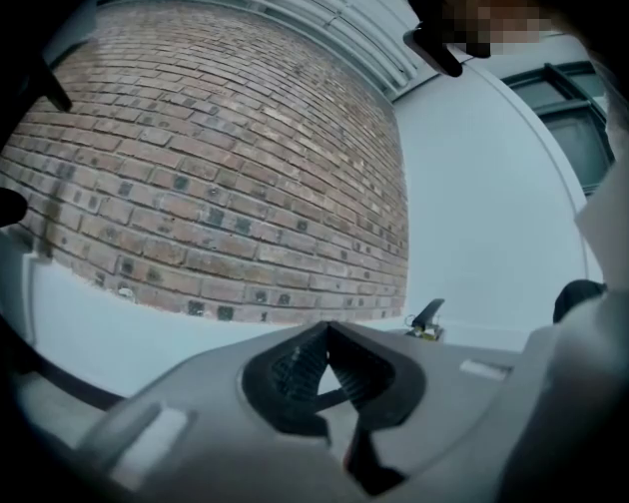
the brick wall located at (x=217, y=175) or the surface at (x=205, y=337) nearer to camera

surface at (x=205, y=337)

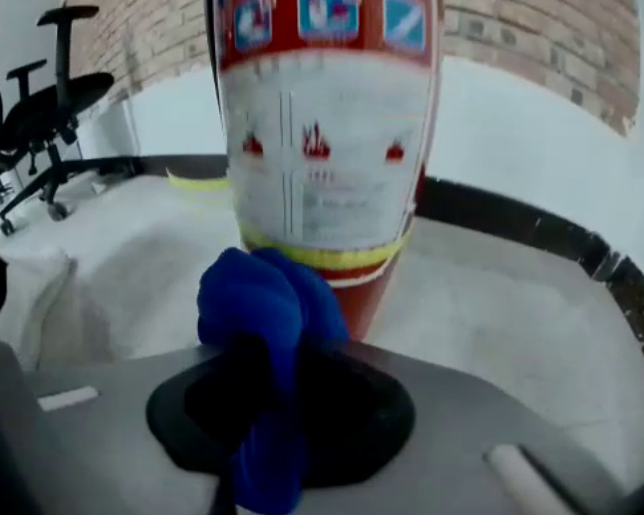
the surface at (x=189, y=129) or the blue cloth located at (x=263, y=301) nearer to camera

blue cloth located at (x=263, y=301)

